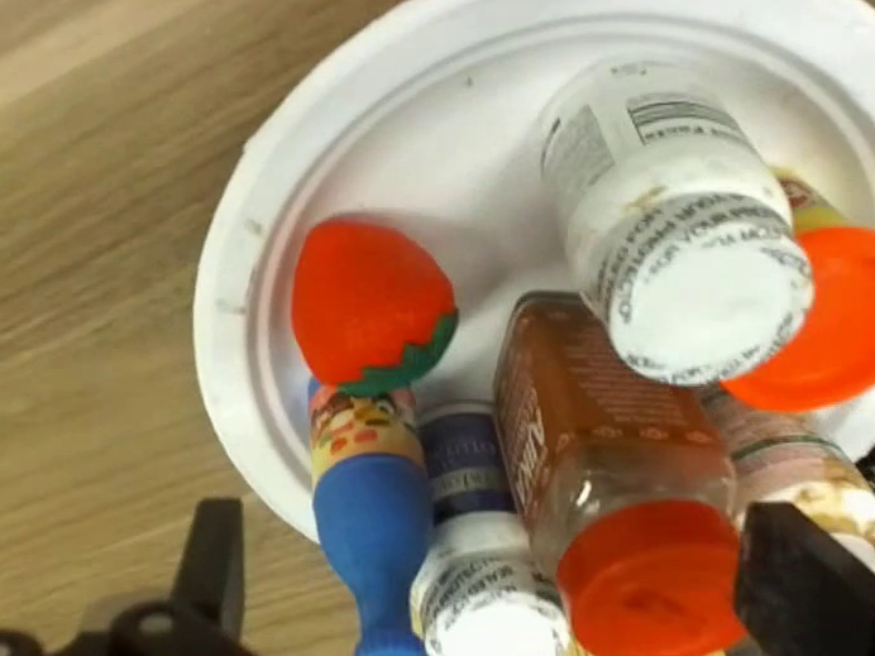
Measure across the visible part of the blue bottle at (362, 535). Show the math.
Actual size ≈ 2.9 cm
Edge pixels: (319, 537), (430, 532)
Apparent size = √((430 - 319)² + (537 - 532)²) = 111 px
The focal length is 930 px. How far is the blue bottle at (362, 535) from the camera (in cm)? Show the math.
Distance from the camera = focal length · actual size / apparent size = 930 · 2.9 / 111 = 24.3 cm
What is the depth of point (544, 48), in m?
0.234
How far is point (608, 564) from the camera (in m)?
0.207
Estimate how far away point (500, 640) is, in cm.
24.6
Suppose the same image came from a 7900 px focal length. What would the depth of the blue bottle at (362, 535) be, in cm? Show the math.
Distance from the camera = focal length · actual size / apparent size = 7900 · 2.9 / 111 = 206.4 cm
